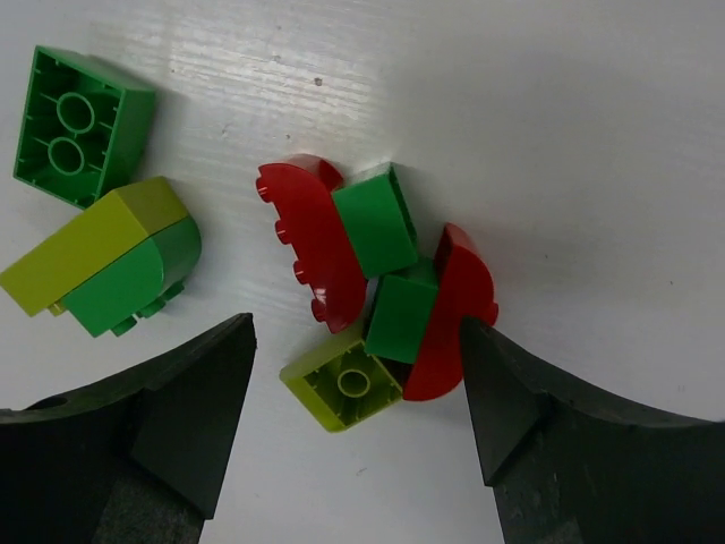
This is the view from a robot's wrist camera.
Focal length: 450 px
### Which is nearer the left edge of the frame, the green lego seen at (88, 112) or the green brick seen at (406, 294)?
[1] the green lego
[2] the green brick
[1] the green lego

### In a y-up frame laid over the photo, is the y component of the offset vector from the green lego seen at (88, 112) toward the green brick seen at (406, 294) negative or positive?
[1] negative
[2] positive
[1] negative

